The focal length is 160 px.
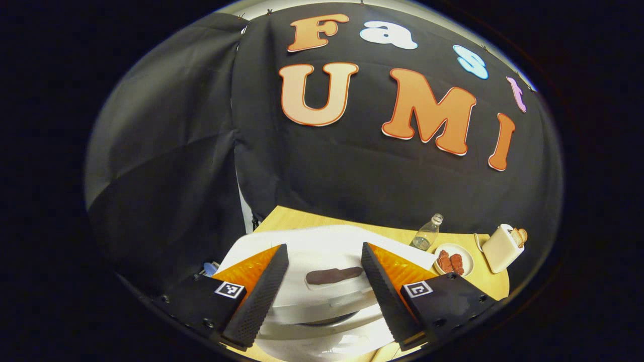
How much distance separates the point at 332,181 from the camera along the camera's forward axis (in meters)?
0.641

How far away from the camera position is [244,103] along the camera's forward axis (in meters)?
0.593

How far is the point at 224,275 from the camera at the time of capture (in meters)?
0.082

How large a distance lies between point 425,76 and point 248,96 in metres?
0.731

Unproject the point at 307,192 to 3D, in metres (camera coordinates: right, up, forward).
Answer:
(-0.064, -0.054, 0.711)

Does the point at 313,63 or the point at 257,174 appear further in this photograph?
the point at 257,174

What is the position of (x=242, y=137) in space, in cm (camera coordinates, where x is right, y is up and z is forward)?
(-38.4, 24.5, 68.1)

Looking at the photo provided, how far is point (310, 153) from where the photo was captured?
61.7 cm

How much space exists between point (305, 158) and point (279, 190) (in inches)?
11.33

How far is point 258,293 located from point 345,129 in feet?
1.822

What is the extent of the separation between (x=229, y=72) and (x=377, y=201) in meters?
0.969

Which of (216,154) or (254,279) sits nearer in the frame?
(254,279)

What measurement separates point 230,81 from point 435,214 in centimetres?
99.3

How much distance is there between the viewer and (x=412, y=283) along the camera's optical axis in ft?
0.225

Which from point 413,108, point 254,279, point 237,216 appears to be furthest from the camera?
point 237,216

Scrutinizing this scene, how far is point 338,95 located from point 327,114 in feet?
0.290

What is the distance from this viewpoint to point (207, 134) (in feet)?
1.729

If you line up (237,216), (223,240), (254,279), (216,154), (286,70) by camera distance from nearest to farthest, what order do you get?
(254,279)
(286,70)
(216,154)
(223,240)
(237,216)

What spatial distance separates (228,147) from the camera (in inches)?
26.61

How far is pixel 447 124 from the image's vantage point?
1.322ft

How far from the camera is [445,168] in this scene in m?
0.470

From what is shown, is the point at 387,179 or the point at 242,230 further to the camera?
the point at 242,230

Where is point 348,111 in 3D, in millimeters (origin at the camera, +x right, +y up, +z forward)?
(91, 274, 498)
